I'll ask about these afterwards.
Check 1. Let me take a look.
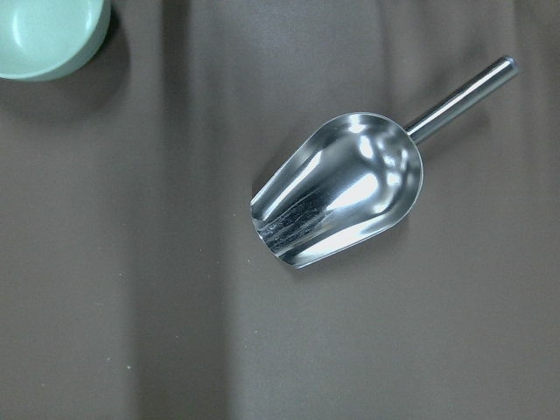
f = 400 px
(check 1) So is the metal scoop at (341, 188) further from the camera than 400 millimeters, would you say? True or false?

False

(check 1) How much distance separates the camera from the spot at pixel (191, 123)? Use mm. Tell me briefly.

About 358 millimeters from the camera.

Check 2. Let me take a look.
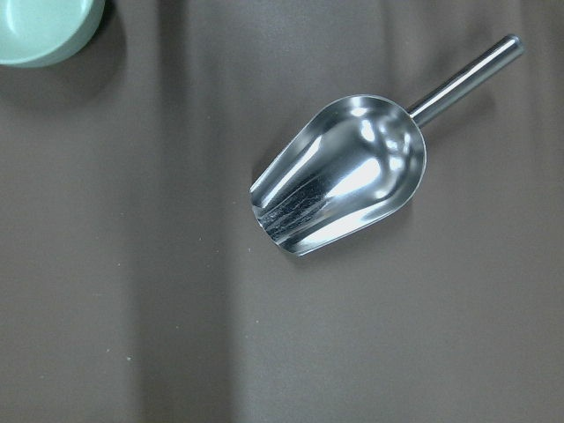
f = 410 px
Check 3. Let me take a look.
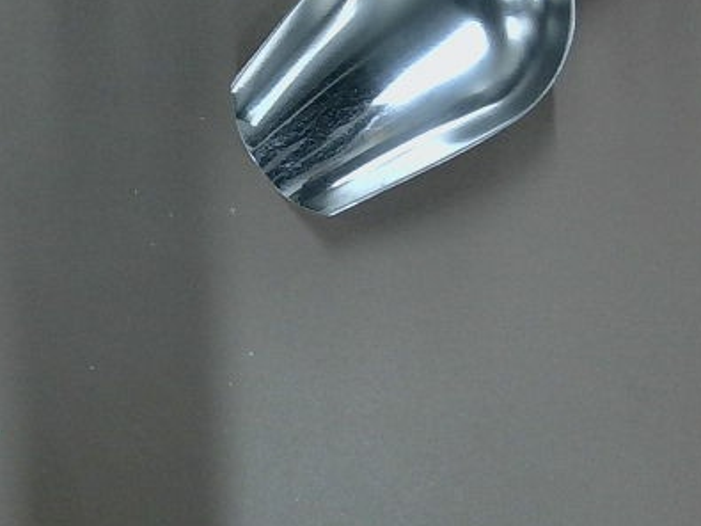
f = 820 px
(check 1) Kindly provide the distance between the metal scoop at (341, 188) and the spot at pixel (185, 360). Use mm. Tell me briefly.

roughly 203 millimeters

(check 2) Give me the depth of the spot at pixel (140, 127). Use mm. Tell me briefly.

354 millimeters.

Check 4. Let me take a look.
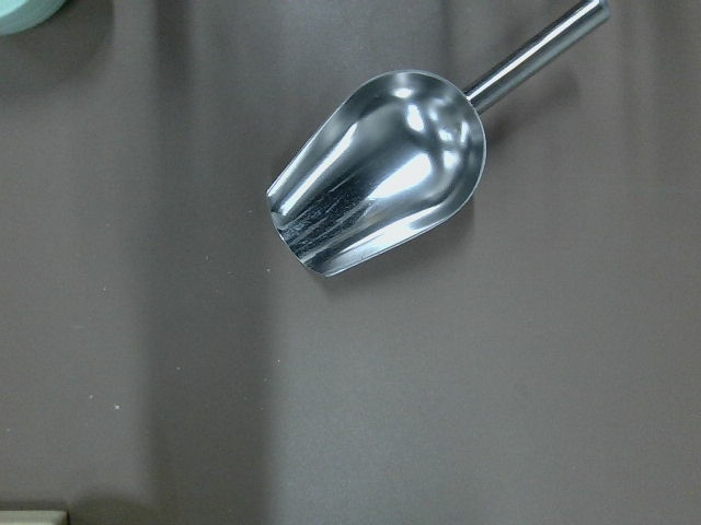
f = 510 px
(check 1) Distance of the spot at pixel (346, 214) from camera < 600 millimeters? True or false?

True

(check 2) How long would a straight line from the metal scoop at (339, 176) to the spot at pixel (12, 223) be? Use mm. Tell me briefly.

Roughly 287 millimeters in a straight line.

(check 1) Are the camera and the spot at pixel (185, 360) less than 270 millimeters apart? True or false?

False

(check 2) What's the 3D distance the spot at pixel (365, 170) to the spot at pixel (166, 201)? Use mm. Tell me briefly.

Looks like 171 millimeters.

